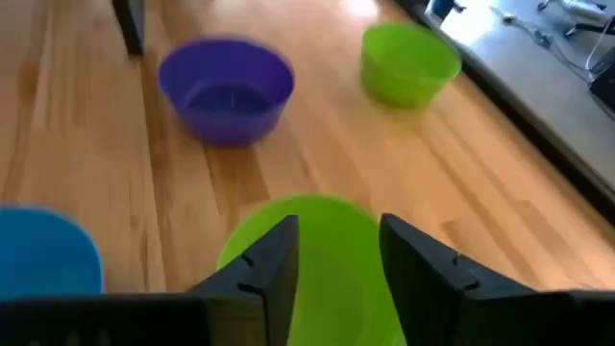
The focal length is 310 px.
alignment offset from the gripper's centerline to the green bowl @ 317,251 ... left 7 millimeters / down 82 millimeters
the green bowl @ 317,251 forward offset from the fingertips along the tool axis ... 105 millimeters
